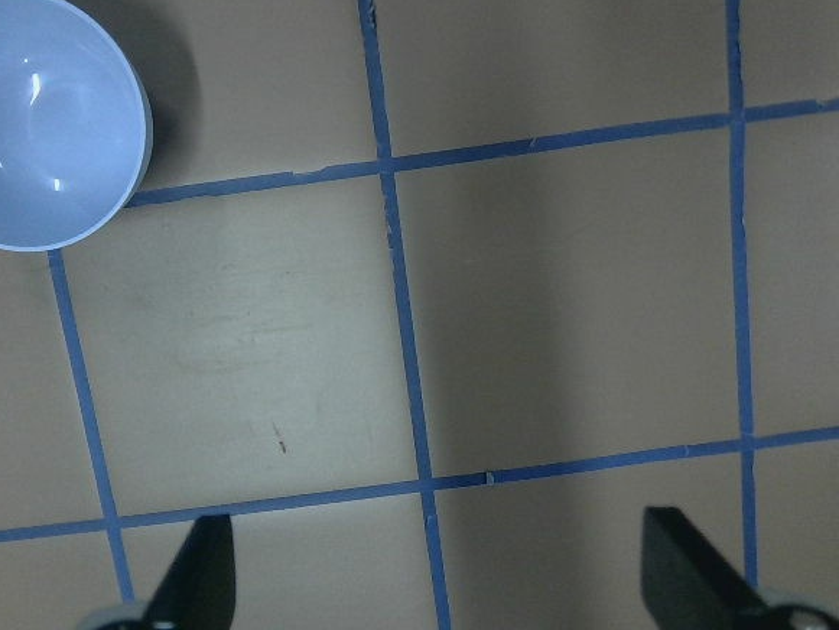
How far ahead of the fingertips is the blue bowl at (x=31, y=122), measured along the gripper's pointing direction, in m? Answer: Approx. 0.298 m.
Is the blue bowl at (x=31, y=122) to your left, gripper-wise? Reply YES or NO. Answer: YES
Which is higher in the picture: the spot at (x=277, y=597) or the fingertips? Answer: The fingertips.
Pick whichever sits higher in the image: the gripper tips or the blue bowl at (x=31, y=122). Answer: The blue bowl at (x=31, y=122).
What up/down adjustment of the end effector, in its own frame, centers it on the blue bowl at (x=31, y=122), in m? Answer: Up by 0.135 m.
